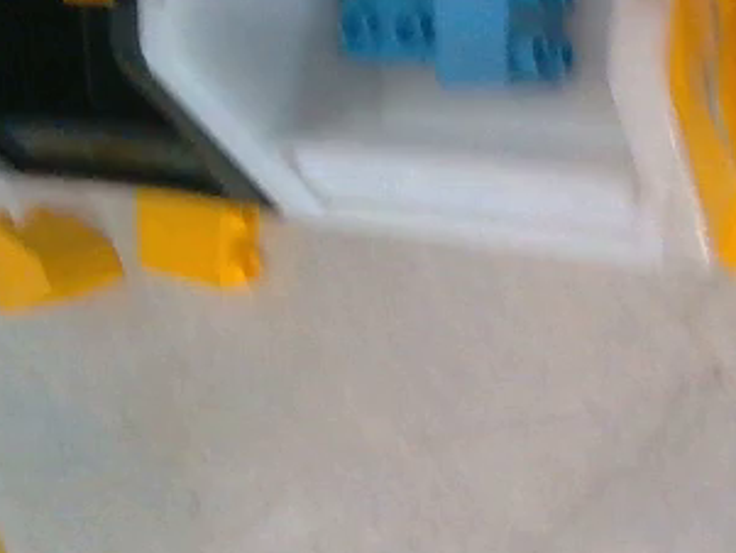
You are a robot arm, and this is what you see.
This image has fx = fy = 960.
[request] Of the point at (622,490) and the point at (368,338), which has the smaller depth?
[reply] point at (622,490)
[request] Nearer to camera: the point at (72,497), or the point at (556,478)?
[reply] point at (556,478)
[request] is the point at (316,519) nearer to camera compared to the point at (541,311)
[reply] no
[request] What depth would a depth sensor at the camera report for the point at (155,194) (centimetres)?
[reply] 30.5
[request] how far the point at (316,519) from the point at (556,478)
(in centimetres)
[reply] 9.6
